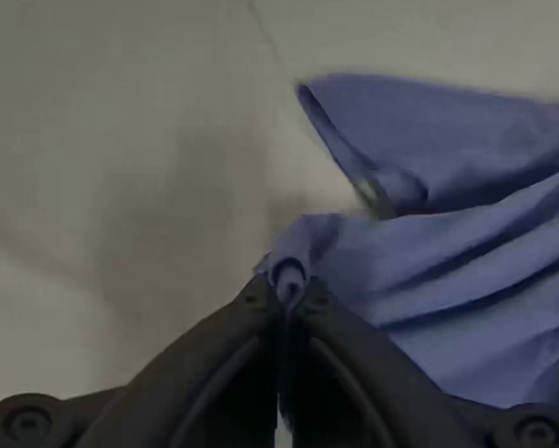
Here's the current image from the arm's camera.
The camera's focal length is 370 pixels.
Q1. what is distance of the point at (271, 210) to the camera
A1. That's 0.176 metres.

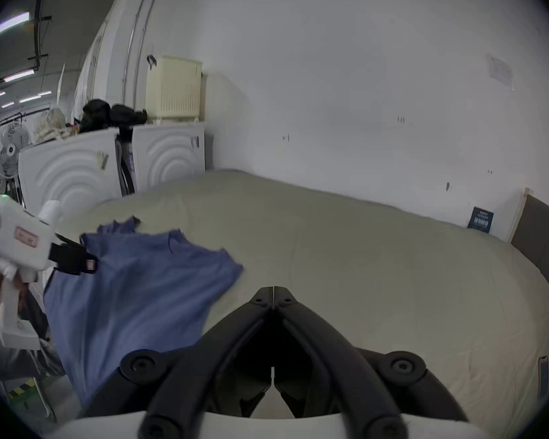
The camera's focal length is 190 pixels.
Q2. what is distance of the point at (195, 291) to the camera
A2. That's 0.330 metres.

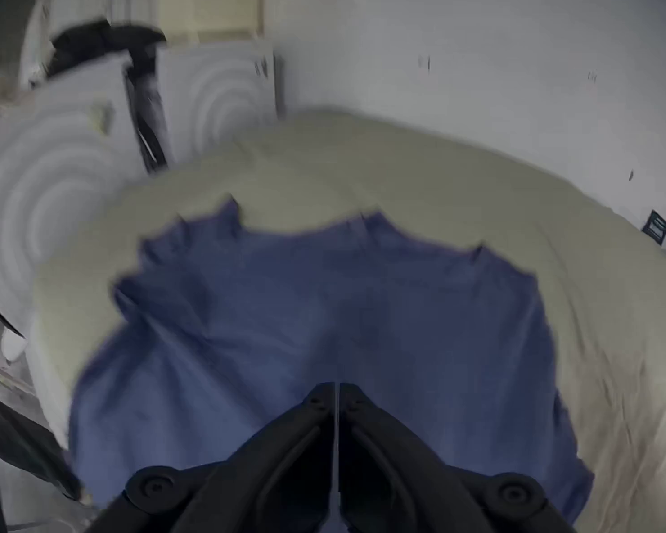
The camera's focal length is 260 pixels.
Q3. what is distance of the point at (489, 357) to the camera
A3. That's 0.196 metres.

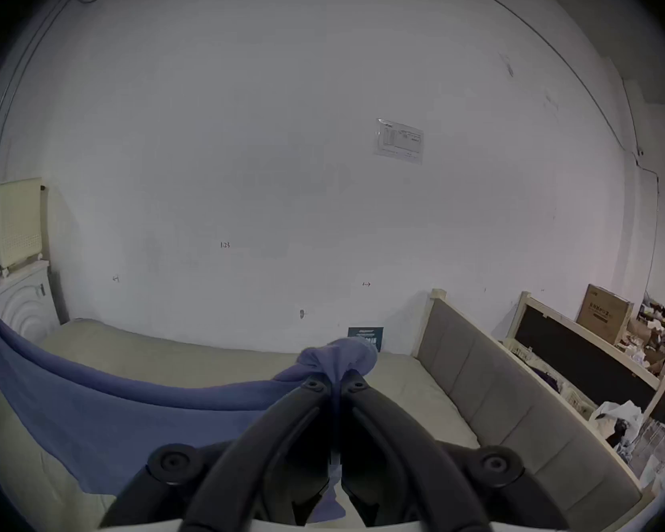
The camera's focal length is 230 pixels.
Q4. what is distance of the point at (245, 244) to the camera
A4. That's 0.865 metres.

